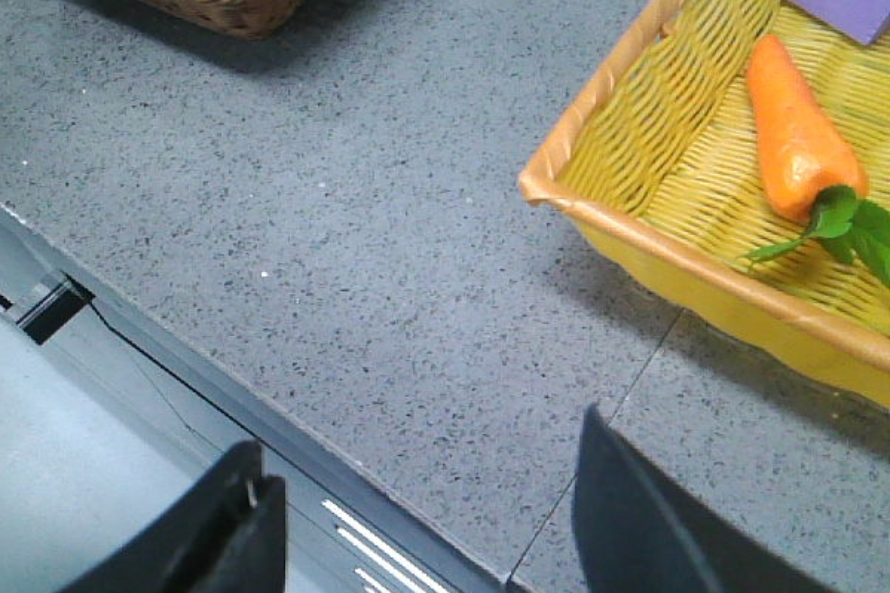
Would the centre of the photo get closer to the carrot at 806,158 if the carrot at 806,158 were nudged slightly leftward? yes
If someone blew on the carrot at 806,158 from the side facing away from the middle of the photo, which way would it drift in the image, right or left? left
